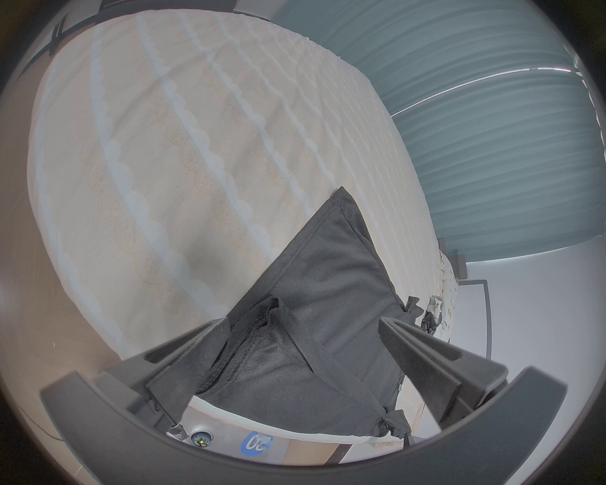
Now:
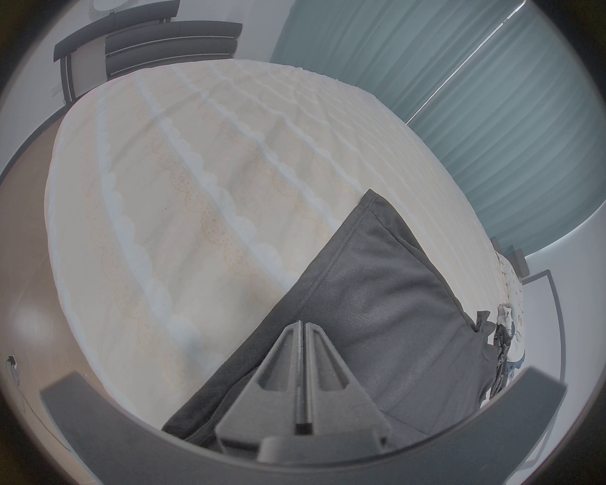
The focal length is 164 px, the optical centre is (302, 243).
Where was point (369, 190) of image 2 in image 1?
[341, 188]
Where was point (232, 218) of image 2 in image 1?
[234, 200]
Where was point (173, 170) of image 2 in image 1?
[181, 147]
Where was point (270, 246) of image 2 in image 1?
[262, 227]
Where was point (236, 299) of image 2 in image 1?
[237, 266]
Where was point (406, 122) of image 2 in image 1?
[392, 115]
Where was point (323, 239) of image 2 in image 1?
[300, 224]
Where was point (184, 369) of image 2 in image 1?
[198, 321]
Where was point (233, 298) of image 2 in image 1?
[235, 266]
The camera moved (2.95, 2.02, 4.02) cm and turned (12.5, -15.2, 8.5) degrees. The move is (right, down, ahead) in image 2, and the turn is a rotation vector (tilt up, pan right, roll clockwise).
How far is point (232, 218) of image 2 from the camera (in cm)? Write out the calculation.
Same point in image 1: (234, 200)
Lens distortion: small
Without the rotation = (234, 200) rotated by (-12.5, 15.2, -8.5) degrees = (280, 245)
Shift in x = 280 − 232 = 48 px
Pixels from centre = 280 − 302 = -22 px
Depth = (focal length × move right − pixels from centre × move ahead) ÷ shift = (164 × 2.95 − (-22) × 4.02) ÷ 48 = (483.8 − (-88.44)) ÷ 48 = 572.24 ÷ 48 = 11.9 cm
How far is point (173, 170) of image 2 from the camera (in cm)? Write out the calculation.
Same point in image 1: (181, 147)
Lens distortion: too large to triangulate
Depth ≈ 11.2 cm
